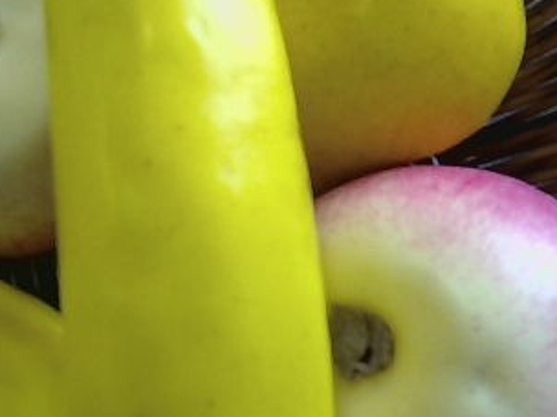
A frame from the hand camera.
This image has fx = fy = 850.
Input: Please identify which of pixel (220, 117) and pixel (550, 403) is nearest the camera.
Output: pixel (220, 117)
Input: Say which is more distant from the camera: pixel (391, 410) or pixel (279, 363).
Output: pixel (391, 410)
Input: Which one is farther, camera-wise: pixel (499, 50) or pixel (299, 319)?
Output: pixel (499, 50)
Input: Let me check the distance from pixel (550, 403) to pixel (299, 319). [centimetres] Digits only.
Output: 4.8
Input: What's the camera's distance to pixel (10, 211)? [centimetres] Digits only.
Output: 16.0
